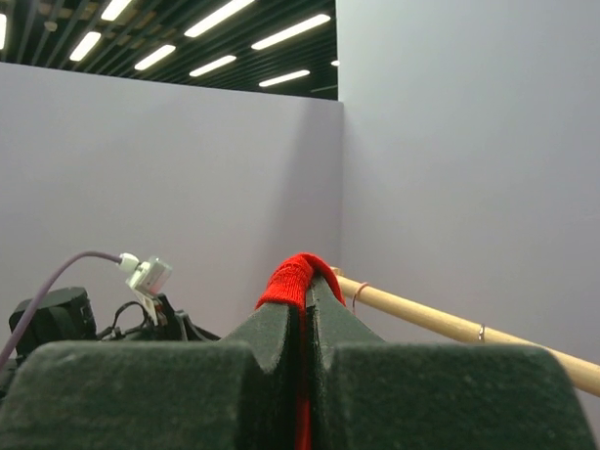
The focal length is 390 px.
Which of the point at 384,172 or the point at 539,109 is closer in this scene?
the point at 539,109

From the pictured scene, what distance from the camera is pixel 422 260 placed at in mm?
862

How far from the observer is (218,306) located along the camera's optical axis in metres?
0.881

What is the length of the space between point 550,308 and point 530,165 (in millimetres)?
255

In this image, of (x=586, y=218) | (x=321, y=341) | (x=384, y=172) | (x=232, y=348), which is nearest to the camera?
(x=232, y=348)

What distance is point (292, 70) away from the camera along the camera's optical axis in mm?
3760

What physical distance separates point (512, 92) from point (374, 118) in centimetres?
32.5

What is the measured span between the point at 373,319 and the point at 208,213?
50.8 cm

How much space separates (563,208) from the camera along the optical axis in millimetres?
632

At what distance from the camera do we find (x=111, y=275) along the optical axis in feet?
2.487

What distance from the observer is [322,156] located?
1009mm

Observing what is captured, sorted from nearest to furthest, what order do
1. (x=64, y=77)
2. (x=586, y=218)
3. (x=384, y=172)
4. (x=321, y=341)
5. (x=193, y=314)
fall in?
(x=321, y=341) < (x=586, y=218) < (x=64, y=77) < (x=193, y=314) < (x=384, y=172)

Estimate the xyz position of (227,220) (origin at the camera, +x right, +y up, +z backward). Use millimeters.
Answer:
(-166, 10, -878)

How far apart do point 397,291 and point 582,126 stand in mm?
505

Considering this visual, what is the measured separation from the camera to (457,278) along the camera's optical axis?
79.7cm

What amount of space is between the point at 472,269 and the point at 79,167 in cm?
78.5

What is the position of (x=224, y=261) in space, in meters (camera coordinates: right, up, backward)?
(-0.173, -0.084, -0.880)

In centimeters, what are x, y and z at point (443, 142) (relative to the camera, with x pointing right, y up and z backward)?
(29.8, 17.1, -79.5)

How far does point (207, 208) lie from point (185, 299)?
205 millimetres

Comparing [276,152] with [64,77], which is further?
[276,152]

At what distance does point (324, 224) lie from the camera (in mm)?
1031

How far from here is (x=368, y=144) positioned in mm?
959

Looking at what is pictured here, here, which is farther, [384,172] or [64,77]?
[384,172]
